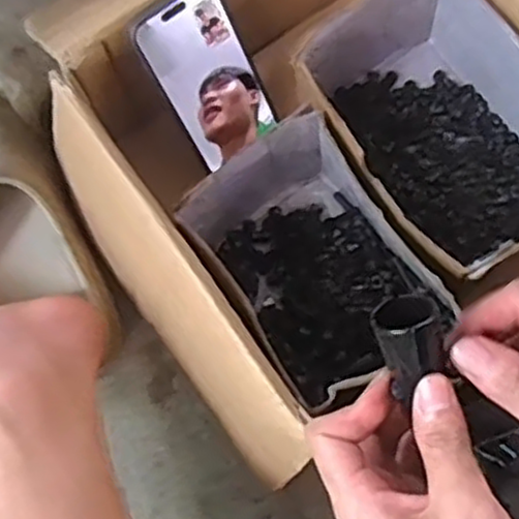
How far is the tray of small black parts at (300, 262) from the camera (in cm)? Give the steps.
Edge pixels: (229, 160), (381, 368)
True size ~ 18.5 cm
Size in the image = sqrt((381 - 229)**2 + (368 - 160)**2) = 258 px
Focal length ~ 760 px
Distance = focal length * true size / size in the image = 760 * 18.5 / 258 = 54.5 cm
